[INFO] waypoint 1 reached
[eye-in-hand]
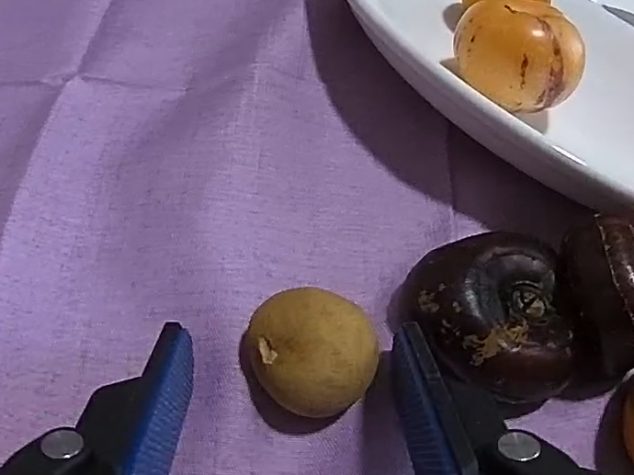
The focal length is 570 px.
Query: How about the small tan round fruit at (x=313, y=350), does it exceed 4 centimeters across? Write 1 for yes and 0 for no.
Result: 0
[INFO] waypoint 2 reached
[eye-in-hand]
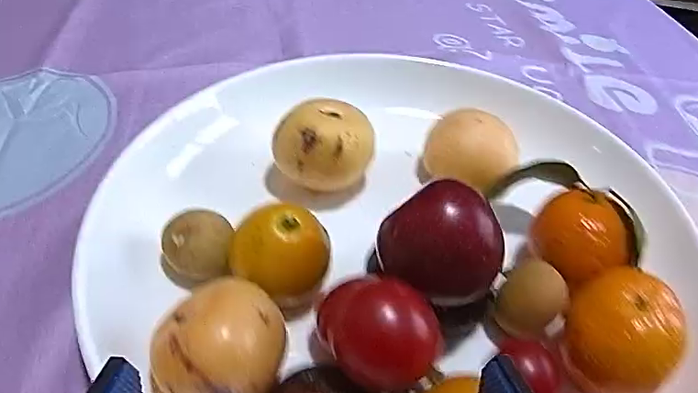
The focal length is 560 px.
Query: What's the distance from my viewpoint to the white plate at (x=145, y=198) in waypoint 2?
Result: About 22.6 centimeters.
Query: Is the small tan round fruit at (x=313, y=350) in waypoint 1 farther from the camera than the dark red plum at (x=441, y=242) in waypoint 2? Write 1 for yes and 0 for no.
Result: 0
